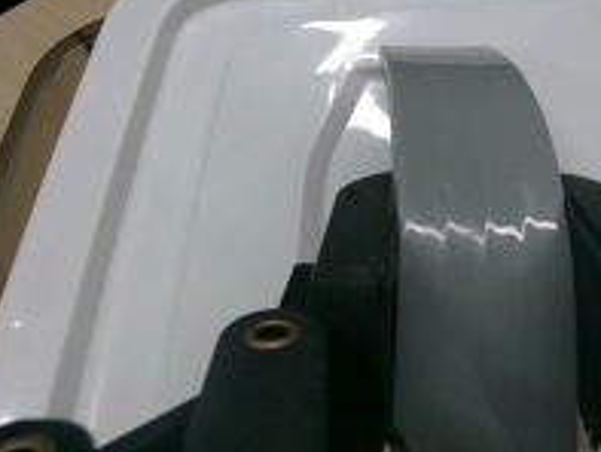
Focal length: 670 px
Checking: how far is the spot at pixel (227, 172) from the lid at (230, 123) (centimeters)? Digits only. 1.7
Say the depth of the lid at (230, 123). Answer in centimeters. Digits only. 16.4
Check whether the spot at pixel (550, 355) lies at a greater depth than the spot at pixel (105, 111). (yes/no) No
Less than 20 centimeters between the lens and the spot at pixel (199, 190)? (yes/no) Yes
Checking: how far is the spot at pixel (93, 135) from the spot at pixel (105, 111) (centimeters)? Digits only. 0.8
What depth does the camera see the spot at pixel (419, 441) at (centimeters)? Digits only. 7.7
